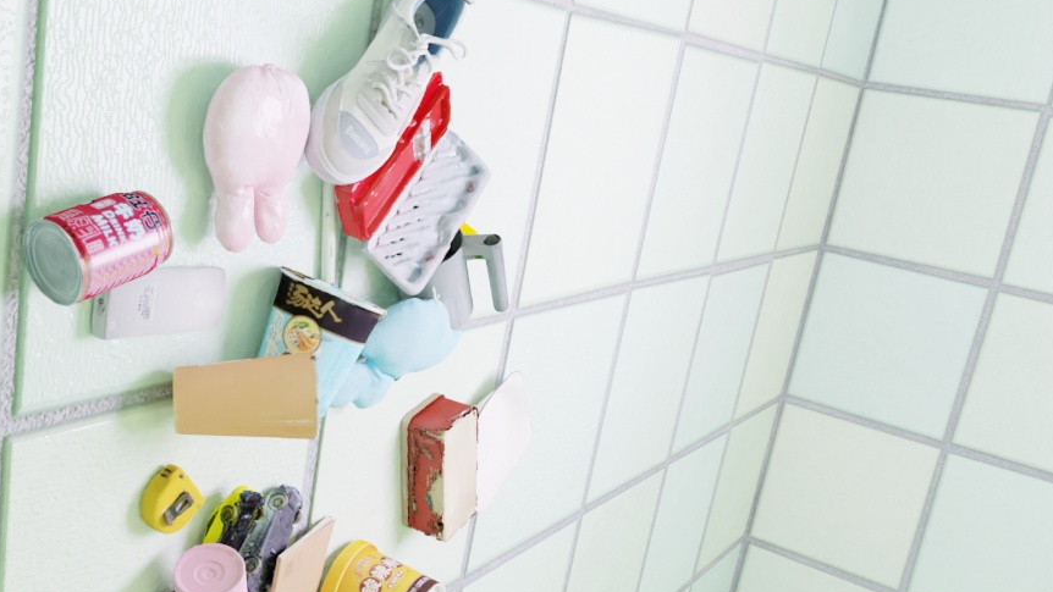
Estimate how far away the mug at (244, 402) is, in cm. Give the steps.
Edges: (172, 397), (317, 397)
True span ≈ 12.6 cm
Span in pixels = 317 - 172 = 145 px
Focal length ≈ 1120 px
Distance from the camera = focal length × true span / span in pixels = 1120 × 12.6 / 145 = 97.3 cm
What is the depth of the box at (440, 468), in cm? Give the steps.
Edges: (443, 395), (439, 540)
True span ≈ 17.9 cm
Span in pixels = √((443 - 439)² + (540 - 395)²) = 145 px
Distance from the camera = focal length × true span / span in pixels = 1120 × 17.9 / 145 = 138.3 cm
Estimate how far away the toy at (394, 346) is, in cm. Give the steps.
Edges: (330, 407), (453, 327)
True span ≈ 15.5 cm
Span in pixels = √((453 - 330)² + (407 - 327)²) = 147 px
Distance from the camera = focal length × true span / span in pixels = 1120 × 15.5 / 147 = 118.1 cm
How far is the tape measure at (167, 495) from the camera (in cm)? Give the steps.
Edges: (145, 524), (190, 478)
True span ≈ 5.8 cm
Span in pixels = √((190 - 145)² + (524 - 478)²) = 64 px
Distance from the camera = focal length × true span / span in pixels = 1120 × 5.8 / 64 = 101.5 cm
